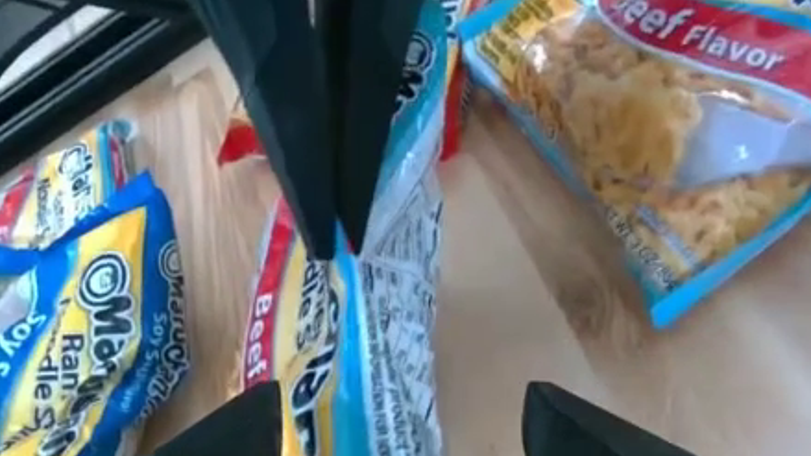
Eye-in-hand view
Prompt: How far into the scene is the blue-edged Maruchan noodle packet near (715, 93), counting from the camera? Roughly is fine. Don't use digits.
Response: fifteen centimetres

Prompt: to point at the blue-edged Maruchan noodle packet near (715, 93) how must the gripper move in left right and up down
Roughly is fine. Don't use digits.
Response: right by eight centimetres; up by five centimetres

